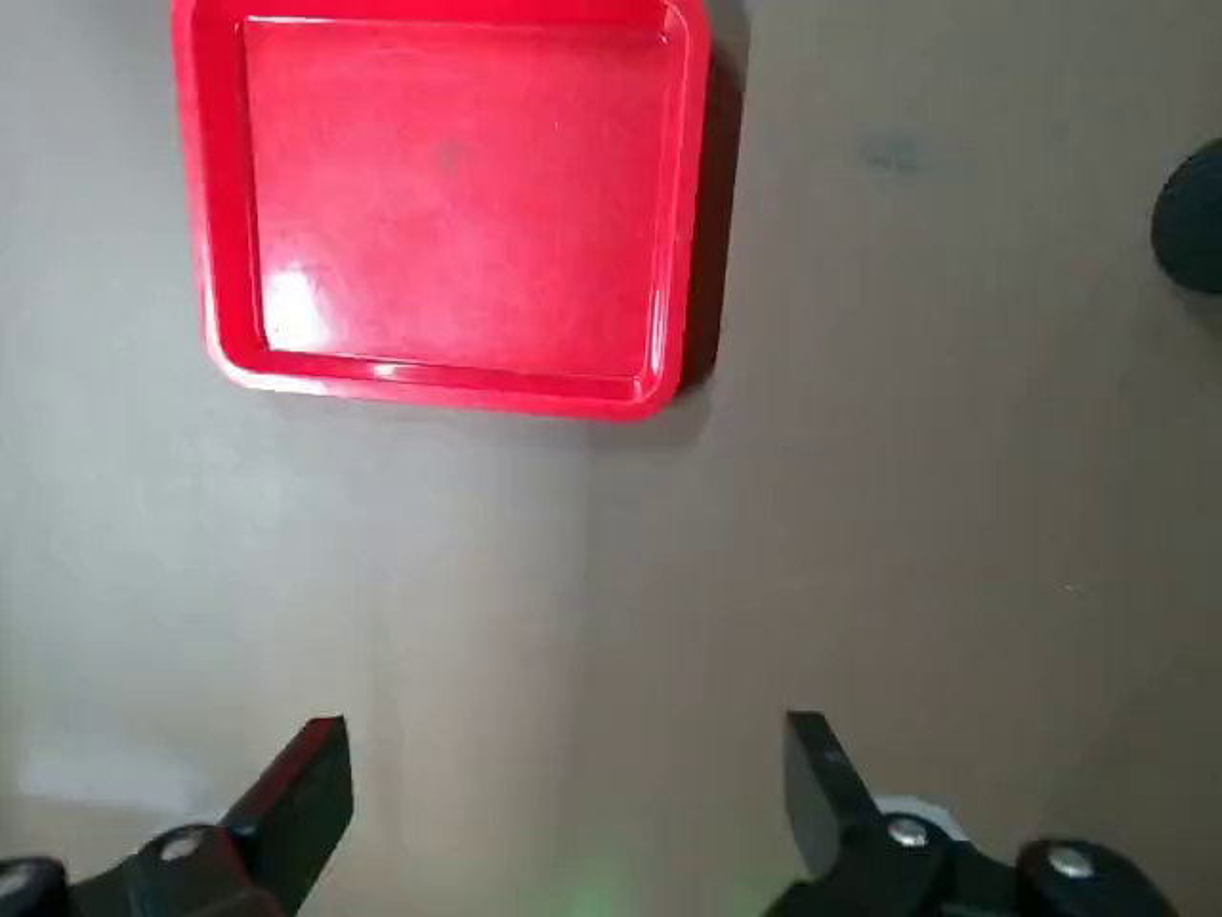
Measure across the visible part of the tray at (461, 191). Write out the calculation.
Real span ≈ 35.1 cm
Edges: (193, 210), (730, 210)
Span in the image = 730 - 193 = 537 px
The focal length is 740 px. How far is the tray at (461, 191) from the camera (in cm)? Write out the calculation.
Depth = focal length * real span / span in the image = 740 * 35.1 / 537 = 48.4 cm
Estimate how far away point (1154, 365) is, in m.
0.47
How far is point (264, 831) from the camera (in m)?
0.11
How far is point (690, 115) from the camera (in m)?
0.43
